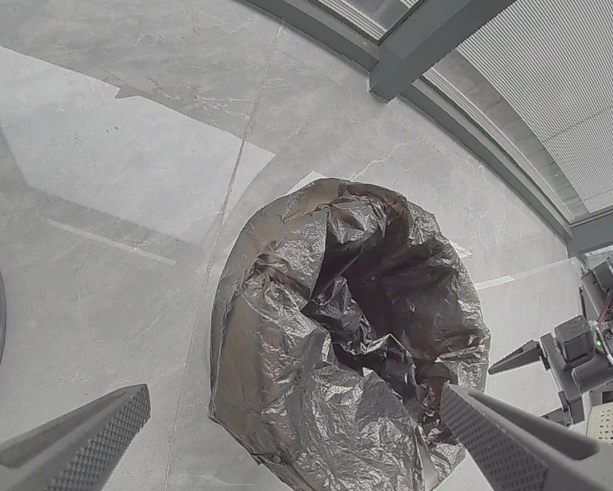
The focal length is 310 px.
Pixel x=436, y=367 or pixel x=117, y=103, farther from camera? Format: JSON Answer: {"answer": "pixel x=117, y=103"}
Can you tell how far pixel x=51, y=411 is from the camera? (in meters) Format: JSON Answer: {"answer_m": 0.25}
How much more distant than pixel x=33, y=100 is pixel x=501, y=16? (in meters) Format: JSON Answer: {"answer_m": 0.30}
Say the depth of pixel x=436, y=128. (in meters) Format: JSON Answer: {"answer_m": 0.88}
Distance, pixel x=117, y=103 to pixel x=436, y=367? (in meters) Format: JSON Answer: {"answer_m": 0.53}
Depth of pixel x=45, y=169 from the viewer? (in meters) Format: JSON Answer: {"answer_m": 0.31}
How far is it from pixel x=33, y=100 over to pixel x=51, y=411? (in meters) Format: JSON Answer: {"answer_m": 0.41}
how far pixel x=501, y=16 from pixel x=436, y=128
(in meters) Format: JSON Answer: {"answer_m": 0.37}
